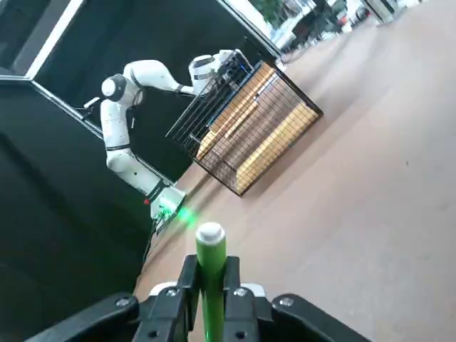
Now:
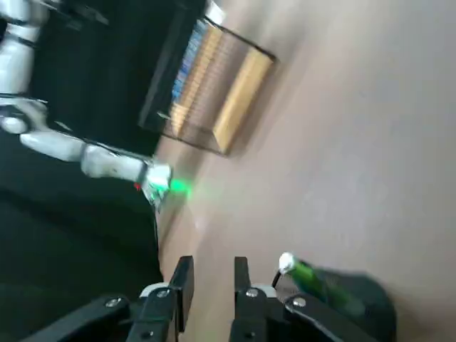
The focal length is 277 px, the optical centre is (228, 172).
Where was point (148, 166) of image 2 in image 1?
[165, 186]
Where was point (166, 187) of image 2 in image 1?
[173, 212]
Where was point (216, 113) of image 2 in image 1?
[246, 152]
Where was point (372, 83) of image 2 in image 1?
[422, 153]
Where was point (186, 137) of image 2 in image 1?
[208, 163]
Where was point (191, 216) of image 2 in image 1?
[185, 247]
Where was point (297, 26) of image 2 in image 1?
[352, 90]
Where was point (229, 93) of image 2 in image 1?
[265, 137]
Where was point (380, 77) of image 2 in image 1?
[433, 149]
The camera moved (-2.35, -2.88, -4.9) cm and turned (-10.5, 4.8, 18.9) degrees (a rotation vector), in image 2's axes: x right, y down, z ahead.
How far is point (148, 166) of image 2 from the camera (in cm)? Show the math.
Match in image 1: (165, 186)
Lens distortion: small
Without the rotation = (165, 186) rotated by (10.5, -4.8, -18.9) degrees = (140, 160)
Disparity in x = 140 - 148 = -8 px, too small to triangulate
Depth ~ 132.9 cm
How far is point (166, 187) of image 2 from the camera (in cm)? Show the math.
Match in image 1: (173, 212)
Lens distortion: small
Without the rotation = (173, 212) rotated by (10.5, -4.8, -18.9) degrees = (158, 182)
Disparity in x = 158 - 166 = -8 px, too small to triangulate
Depth ~ 129.1 cm
